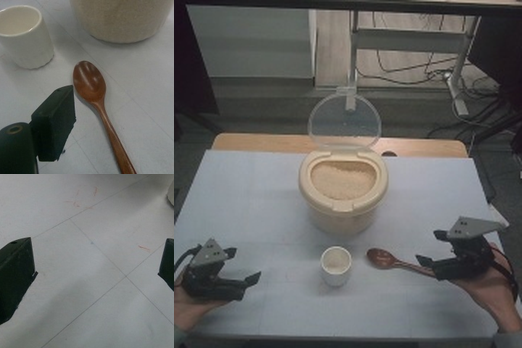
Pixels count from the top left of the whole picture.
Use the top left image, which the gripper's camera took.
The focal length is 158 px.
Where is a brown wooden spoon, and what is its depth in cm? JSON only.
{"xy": [90, 81], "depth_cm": 21.4}
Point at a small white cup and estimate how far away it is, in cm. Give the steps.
Pixel: (24, 35)
Edge pixels: (2, 46), (46, 28)
Apparent size = sqrt((46 - 2)**2 + (46 - 28)**2) = 48 px
Actual size ~ 6.0 cm
Distance = focal length * actual size / apparent size = 158 * 6.0 / 48 = 19.8 cm
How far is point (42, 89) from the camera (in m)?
0.23
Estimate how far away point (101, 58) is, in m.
0.26
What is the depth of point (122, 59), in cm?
25.9
